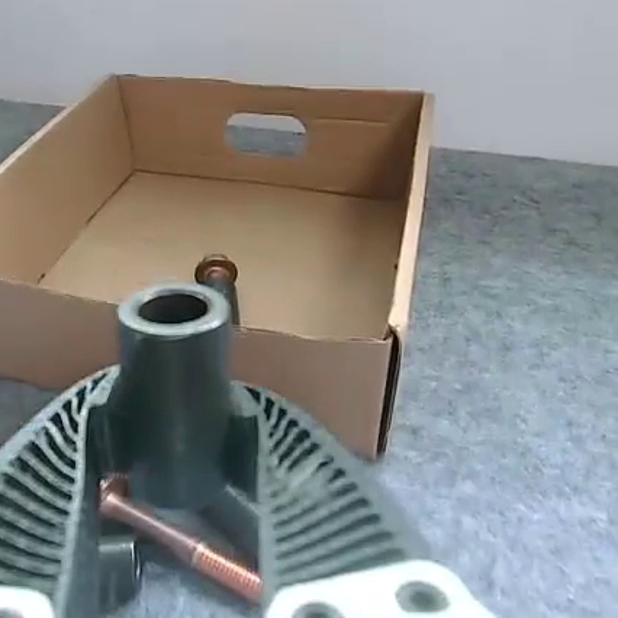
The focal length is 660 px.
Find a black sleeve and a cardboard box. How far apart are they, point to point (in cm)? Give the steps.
Black sleeve: at (170, 386), depth ≈ 10.1 cm
Cardboard box: at (80, 331), depth ≈ 23.6 cm
Offset across the image ≈ 4.6 cm
Depth offset = 23.6 - 10.1 = 13.5 cm
Total distance = sqrt(offset across the image^2 + depth offset^2) = sqrt(4.6^2 + 13.5^2) = 14.3 cm
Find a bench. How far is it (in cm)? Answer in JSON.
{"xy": [551, 402], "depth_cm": 26.3}
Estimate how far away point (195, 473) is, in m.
0.110
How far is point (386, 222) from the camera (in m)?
0.365
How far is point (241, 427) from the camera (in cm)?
11.0
